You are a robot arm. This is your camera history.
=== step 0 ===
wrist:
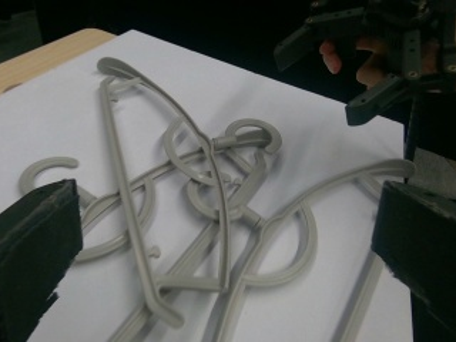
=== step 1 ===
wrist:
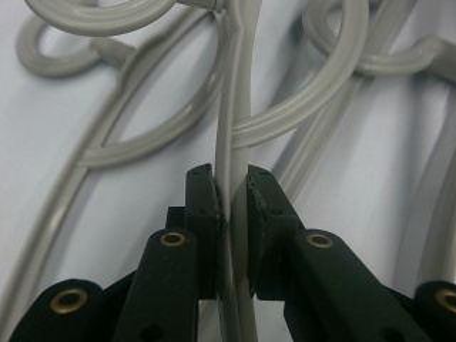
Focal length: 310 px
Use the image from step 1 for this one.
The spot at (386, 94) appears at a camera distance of 6.1 in.
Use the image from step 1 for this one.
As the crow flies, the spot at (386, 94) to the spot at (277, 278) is 4.6 in.
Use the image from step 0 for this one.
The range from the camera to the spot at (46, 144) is 12.6 in.
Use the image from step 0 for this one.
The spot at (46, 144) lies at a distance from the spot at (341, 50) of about 12.4 in.
